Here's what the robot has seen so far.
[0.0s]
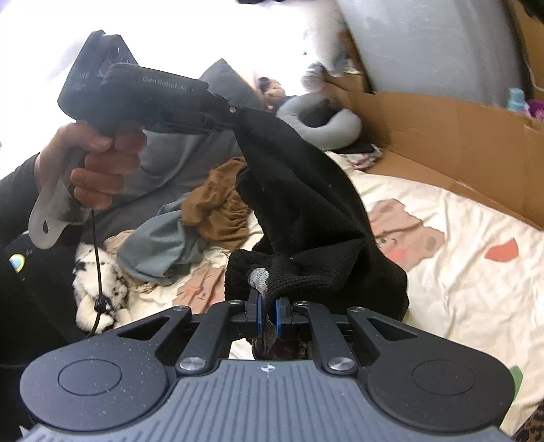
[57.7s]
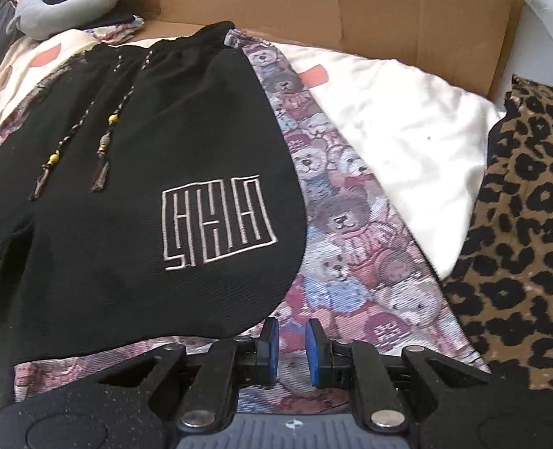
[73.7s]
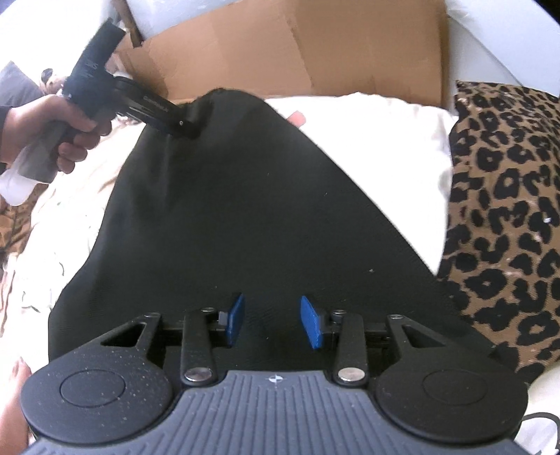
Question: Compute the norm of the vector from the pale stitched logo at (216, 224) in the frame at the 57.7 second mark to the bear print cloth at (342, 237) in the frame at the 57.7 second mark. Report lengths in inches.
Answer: 3.7 inches

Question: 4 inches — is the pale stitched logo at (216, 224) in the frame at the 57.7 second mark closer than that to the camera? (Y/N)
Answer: N

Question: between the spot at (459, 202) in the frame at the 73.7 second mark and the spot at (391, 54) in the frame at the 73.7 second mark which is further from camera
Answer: the spot at (391, 54) in the frame at the 73.7 second mark

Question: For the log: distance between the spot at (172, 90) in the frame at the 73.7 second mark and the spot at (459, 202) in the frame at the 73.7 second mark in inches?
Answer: 32.2 inches

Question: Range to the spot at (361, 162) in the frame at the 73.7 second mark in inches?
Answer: 10.6 inches

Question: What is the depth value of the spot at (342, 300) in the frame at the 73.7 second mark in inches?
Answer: 6.8 inches

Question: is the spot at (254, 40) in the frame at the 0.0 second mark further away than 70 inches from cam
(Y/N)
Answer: N

